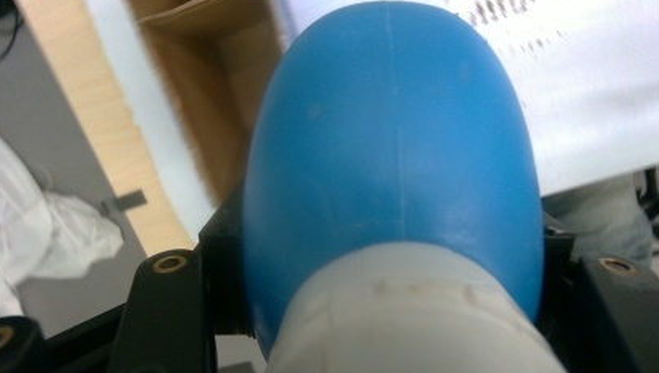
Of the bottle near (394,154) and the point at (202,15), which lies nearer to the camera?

The bottle near (394,154).

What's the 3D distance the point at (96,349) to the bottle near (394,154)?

7.1 cm.

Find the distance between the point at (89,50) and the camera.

42.9 cm.

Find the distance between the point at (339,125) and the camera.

7.0 cm.

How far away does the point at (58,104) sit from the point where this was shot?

111.8 cm.

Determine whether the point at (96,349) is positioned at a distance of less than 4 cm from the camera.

No.

